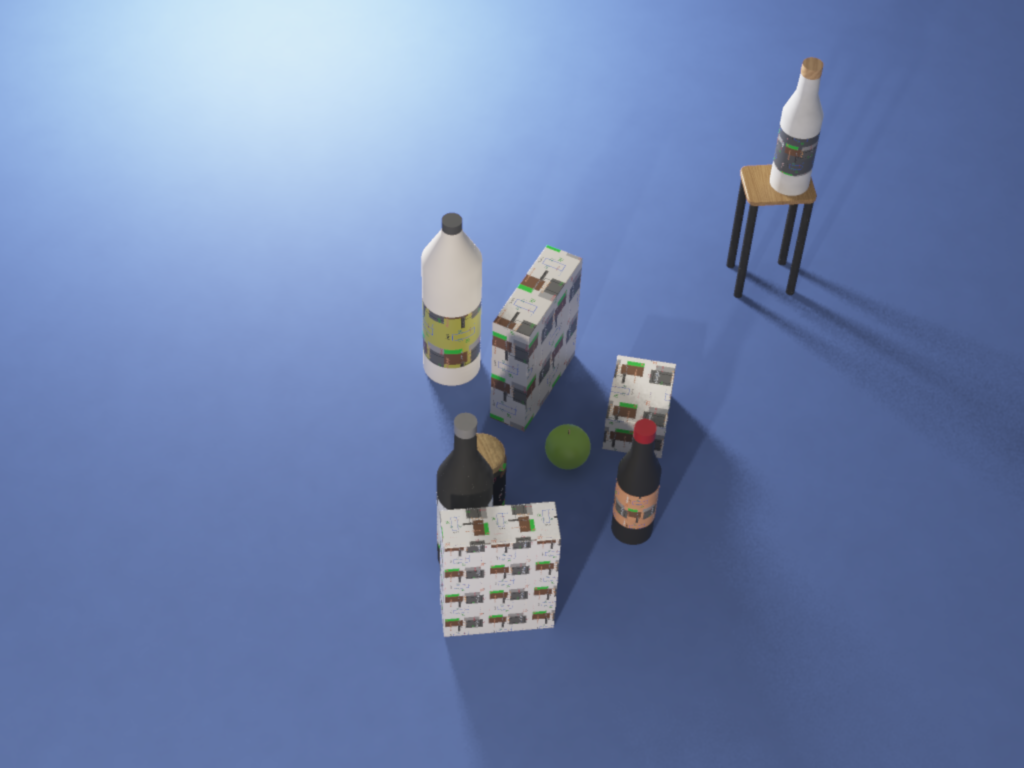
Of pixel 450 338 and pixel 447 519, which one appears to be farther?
pixel 450 338

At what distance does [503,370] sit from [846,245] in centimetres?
69.8

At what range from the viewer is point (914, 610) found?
2482 mm

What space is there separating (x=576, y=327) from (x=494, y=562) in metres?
0.531

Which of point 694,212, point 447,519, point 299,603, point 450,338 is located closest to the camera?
point 447,519

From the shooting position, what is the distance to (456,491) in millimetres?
2352

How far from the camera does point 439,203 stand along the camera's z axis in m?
2.978

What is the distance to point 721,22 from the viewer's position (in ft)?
10.847

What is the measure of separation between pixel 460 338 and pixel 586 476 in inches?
10.89

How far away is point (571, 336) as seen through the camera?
2.711 m

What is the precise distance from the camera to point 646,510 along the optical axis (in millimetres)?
2482

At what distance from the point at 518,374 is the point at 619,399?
159mm

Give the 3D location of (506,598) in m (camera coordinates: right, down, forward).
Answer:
(-0.007, 0.286, 2.379)

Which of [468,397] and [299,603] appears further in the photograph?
[468,397]

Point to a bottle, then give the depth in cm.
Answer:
(451, 304), 258.3 cm

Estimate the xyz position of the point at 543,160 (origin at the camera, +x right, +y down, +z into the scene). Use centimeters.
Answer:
(5.4, -38.3, 305.2)

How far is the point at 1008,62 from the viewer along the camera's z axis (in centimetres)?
325.4

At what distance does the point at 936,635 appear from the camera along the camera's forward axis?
2457 mm
